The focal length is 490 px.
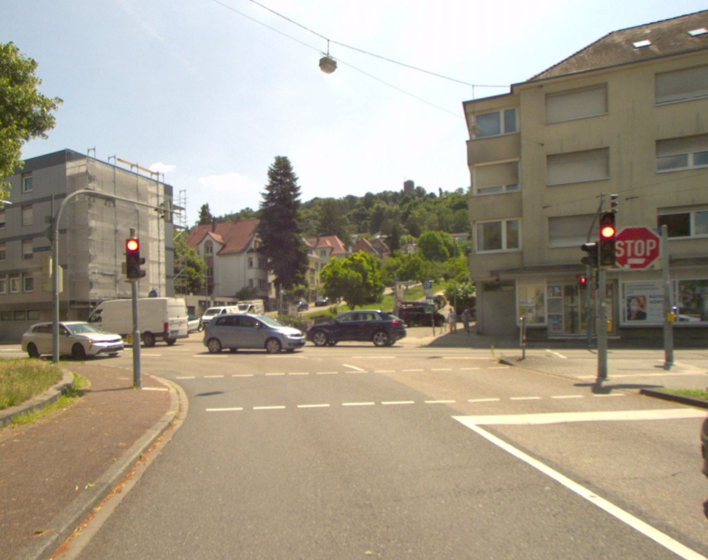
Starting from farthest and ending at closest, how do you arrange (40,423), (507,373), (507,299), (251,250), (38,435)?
(251,250), (507,299), (507,373), (40,423), (38,435)

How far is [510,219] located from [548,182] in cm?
232

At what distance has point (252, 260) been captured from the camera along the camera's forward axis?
7374 cm

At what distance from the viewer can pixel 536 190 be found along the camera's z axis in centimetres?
2572

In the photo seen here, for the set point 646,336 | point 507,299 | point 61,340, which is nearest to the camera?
point 61,340

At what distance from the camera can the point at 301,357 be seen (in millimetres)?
17061

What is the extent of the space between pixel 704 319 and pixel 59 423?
3133 centimetres

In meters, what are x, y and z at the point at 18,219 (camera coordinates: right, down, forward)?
(-27.75, -5.06, 37.27)

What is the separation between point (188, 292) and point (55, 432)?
5735 cm

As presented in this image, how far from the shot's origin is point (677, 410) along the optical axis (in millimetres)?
8081

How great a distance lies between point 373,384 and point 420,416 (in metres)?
3.23

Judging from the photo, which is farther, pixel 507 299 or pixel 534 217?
pixel 507 299

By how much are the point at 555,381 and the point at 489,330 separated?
1740cm

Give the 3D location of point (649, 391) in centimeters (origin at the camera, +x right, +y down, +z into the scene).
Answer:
(531, 209, 993)

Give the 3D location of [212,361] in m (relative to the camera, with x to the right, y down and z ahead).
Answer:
(-4.99, 2.83, 16.51)

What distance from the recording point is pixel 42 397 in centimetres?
758

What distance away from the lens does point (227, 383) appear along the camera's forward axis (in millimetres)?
11378

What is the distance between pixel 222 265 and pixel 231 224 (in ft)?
27.0

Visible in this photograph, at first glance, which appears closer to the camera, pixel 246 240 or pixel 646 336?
pixel 646 336

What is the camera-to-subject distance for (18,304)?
36785 mm

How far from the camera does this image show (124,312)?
24680 millimetres

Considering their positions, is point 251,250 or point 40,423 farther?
point 251,250

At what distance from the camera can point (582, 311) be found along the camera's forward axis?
2919 cm
